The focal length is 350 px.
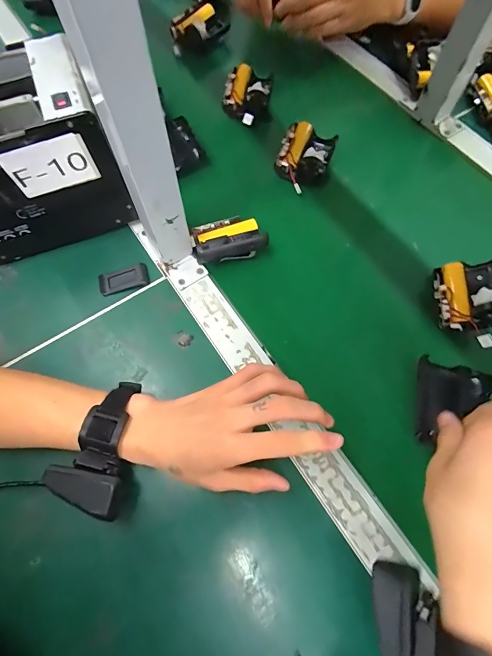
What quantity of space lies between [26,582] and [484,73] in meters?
0.840

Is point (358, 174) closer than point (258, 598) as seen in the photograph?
No

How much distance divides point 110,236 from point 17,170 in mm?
122

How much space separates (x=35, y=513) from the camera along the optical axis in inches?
12.27

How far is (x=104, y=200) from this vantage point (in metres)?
0.387

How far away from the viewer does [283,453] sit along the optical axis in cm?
27.0

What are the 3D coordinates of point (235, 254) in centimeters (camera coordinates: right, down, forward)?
(-1.2, -8.4, 39.8)

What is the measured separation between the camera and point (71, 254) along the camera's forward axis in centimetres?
42.3

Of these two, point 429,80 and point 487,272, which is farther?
point 429,80

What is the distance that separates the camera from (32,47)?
1.099 ft

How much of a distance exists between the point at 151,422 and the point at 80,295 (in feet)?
0.612

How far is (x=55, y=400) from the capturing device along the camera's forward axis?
1.005 feet

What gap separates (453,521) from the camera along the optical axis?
216 mm

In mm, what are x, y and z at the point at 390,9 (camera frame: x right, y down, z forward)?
(208, -458, 504)

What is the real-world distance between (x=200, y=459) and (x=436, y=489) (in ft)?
0.560

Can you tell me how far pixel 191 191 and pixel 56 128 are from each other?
25.1cm

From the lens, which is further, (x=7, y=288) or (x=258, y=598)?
(x=7, y=288)

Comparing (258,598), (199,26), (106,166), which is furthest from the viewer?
(199,26)

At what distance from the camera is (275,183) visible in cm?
55.4

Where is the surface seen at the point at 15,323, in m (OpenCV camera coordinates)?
(-0.253, -0.005, 0.384)

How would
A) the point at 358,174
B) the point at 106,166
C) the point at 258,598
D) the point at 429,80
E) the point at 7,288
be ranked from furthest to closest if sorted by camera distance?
the point at 358,174 → the point at 429,80 → the point at 7,288 → the point at 106,166 → the point at 258,598

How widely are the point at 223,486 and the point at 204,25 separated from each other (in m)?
0.671

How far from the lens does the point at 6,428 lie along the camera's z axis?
29.7 cm
